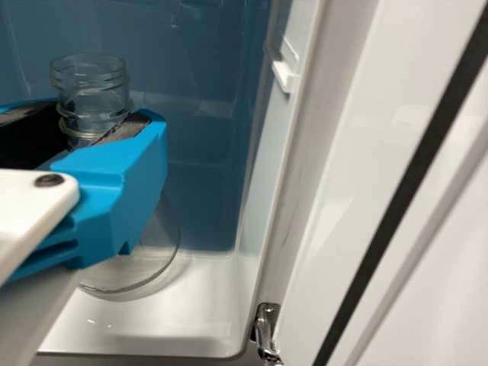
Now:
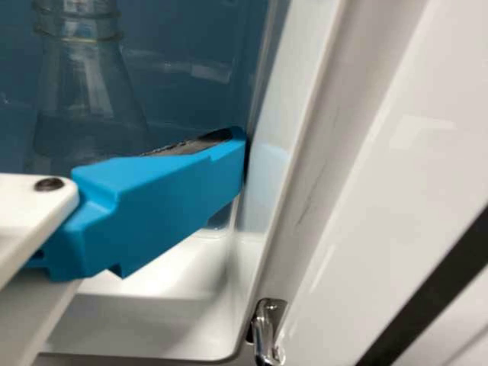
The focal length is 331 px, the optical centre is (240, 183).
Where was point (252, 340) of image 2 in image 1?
[254, 338]
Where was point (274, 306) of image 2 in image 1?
[271, 309]
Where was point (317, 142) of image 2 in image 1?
[290, 188]
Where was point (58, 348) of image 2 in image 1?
[102, 349]
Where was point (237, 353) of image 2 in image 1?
[244, 350]
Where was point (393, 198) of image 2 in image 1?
[335, 226]
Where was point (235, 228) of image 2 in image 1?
[239, 252]
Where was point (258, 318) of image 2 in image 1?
[259, 319]
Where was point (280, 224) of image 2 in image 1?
[270, 245]
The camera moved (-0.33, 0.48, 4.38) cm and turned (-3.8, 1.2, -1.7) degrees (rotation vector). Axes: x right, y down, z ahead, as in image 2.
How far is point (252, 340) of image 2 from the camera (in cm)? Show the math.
Same point in image 1: (254, 338)
Lens distortion: small
With the camera's turn undone = (254, 338) rotated by (3.8, -1.2, 1.7) degrees = (243, 312)
Parallax in y = 312 − 340 = -28 px
Pixels from centre = 312 − 183 = 129 px
Depth = (focal length × move down − pixels from centre × move ahead) ÷ parallax = (331 × 0.48 − 129 × 4.38) ÷ (-28) = (158.88 − 565.02) ÷ (-28) = -406.14 ÷ (-28) = 14.5 cm
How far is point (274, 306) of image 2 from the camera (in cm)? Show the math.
Same point in image 1: (271, 309)
Lens distortion: small
With the camera's turn undone = (271, 309) rotated by (3.8, -1.2, 1.7) degrees = (260, 285)
Parallax in y = 285 − 306 = -21 px
Pixels from centre = 285 − 183 = 102 px
Depth = (focal length × move down − pixels from centre × move ahead) ÷ parallax = (331 × 0.48 − 102 × 4.38) ÷ (-21) = (158.88 − 446.76) ÷ (-21) = -287.88 ÷ (-21) = 13.7 cm
